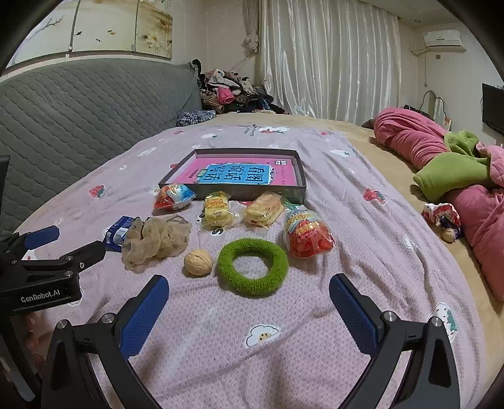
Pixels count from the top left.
Operator: What's the minimum gripper opening that fits around the walnut at x=198, y=262, in centimetres?
Robot: 3.5 cm
Operator: Which of these is closer to the viewer: the walnut at x=198, y=262 or the dark shallow box at x=252, y=193?
Robot: The walnut
